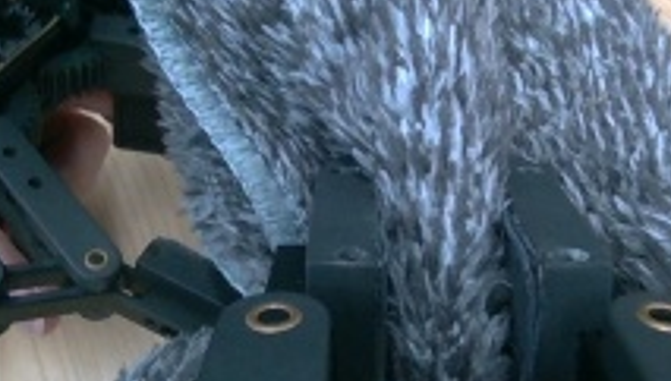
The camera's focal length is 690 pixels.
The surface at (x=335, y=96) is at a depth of 3.6 in.
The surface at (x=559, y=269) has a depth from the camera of 2.9 in.
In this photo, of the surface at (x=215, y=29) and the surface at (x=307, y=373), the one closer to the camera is the surface at (x=307, y=373).
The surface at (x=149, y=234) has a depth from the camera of 10.5 in.
